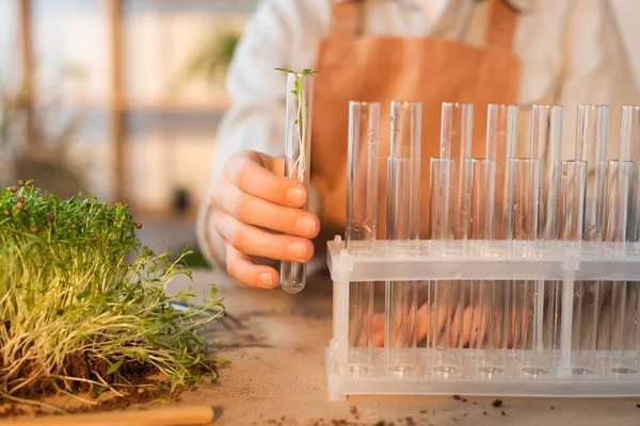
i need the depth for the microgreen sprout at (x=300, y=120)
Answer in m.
The distance from the camera to the microgreen sprout at (x=300, y=120) is 0.579m.
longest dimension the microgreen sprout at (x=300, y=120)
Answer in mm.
From one end to the other, the microgreen sprout at (x=300, y=120) is roughly 61mm.
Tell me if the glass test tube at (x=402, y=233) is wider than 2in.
no
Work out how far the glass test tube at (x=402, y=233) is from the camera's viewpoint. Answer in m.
The depth of the glass test tube at (x=402, y=233) is 0.579m.
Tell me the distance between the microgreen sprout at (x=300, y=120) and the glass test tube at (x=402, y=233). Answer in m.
distance from the microgreen sprout at (x=300, y=120) to the glass test tube at (x=402, y=233) is roughly 0.085m
